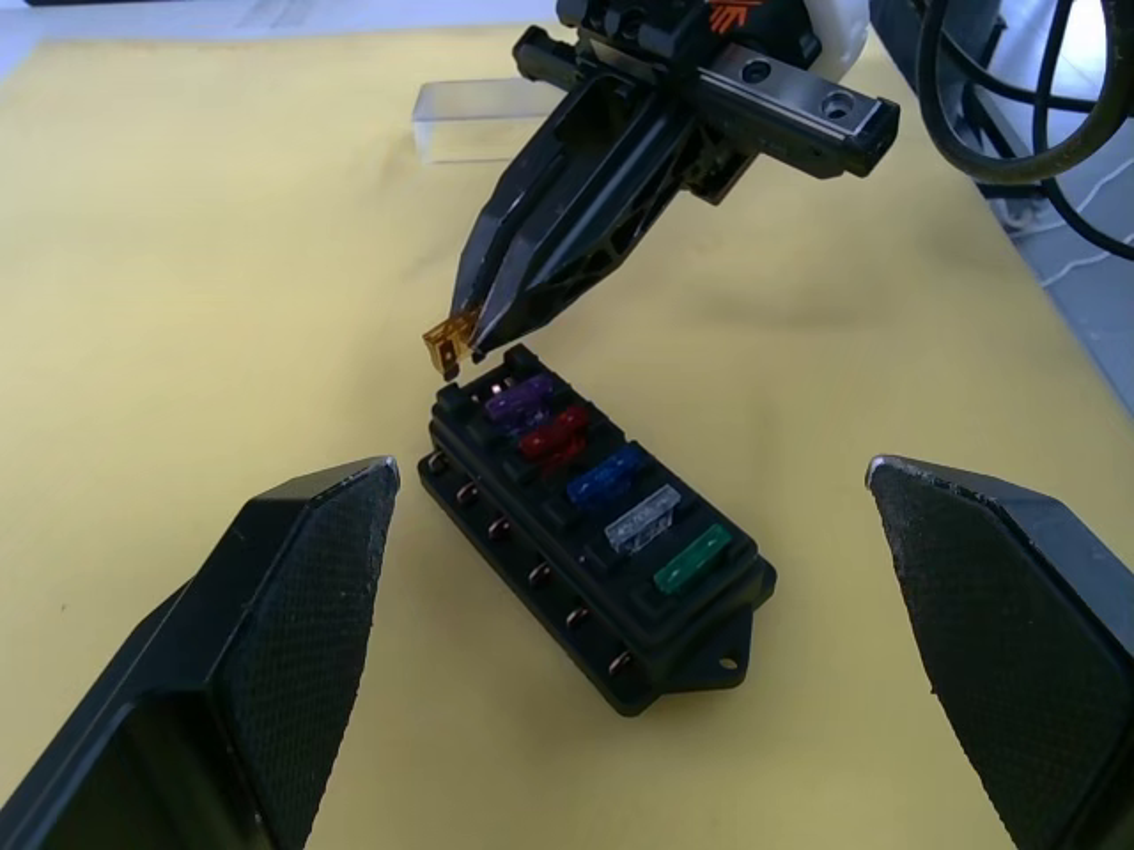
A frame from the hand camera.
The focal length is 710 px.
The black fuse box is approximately 4.8 centimeters in width.
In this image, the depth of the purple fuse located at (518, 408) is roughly 18.5 centimeters.
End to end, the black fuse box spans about 10.2 centimeters.
